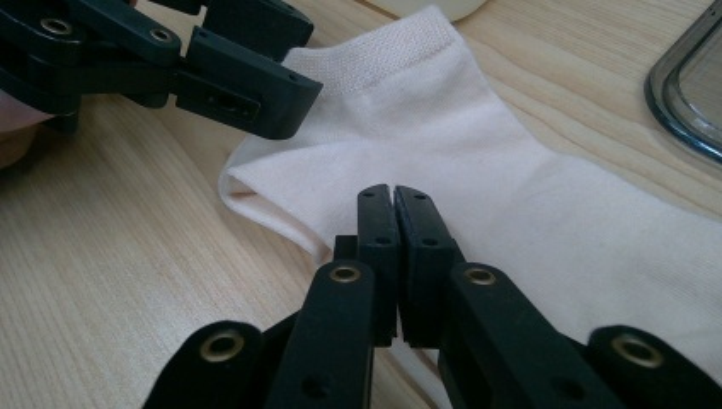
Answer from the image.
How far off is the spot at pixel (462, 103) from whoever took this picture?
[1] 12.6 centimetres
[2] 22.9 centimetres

1

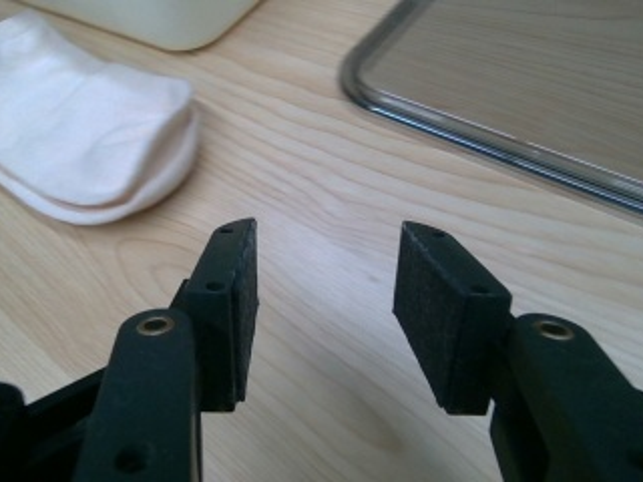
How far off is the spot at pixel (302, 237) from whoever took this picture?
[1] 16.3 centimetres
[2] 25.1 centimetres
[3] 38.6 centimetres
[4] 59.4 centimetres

1

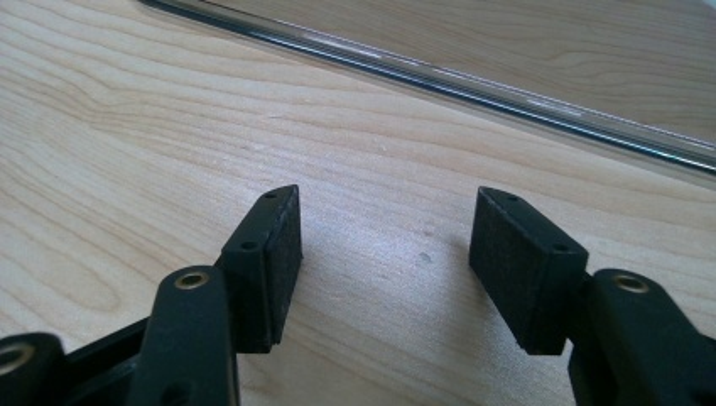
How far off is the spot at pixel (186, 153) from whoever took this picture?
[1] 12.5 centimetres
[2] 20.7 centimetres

1

